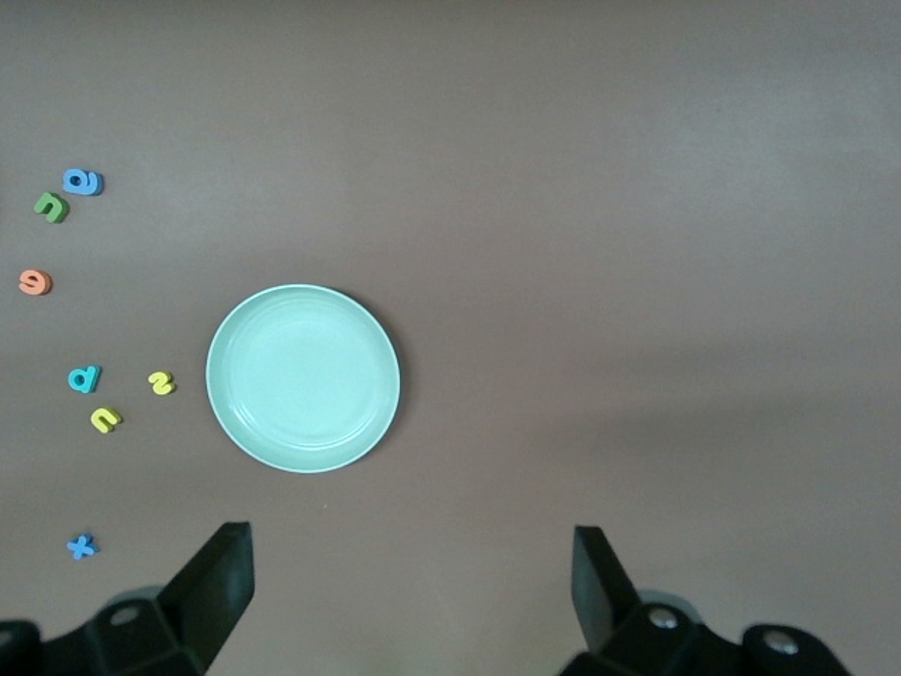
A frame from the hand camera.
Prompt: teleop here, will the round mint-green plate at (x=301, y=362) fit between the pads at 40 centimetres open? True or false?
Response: true

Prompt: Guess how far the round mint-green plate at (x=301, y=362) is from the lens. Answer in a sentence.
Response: The distance between the lens and the round mint-green plate at (x=301, y=362) is 57.6 centimetres.

